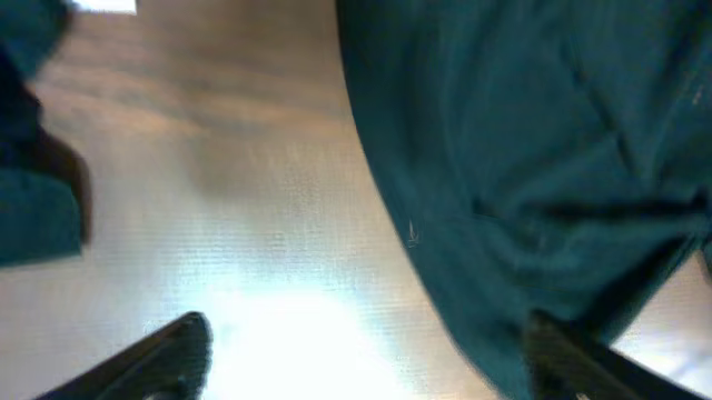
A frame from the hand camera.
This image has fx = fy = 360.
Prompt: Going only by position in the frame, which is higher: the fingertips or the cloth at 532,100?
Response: the cloth at 532,100

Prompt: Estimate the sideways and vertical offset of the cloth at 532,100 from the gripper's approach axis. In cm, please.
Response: 11.7 to the right, 2.6 up

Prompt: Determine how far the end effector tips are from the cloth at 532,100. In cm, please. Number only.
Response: 21.3

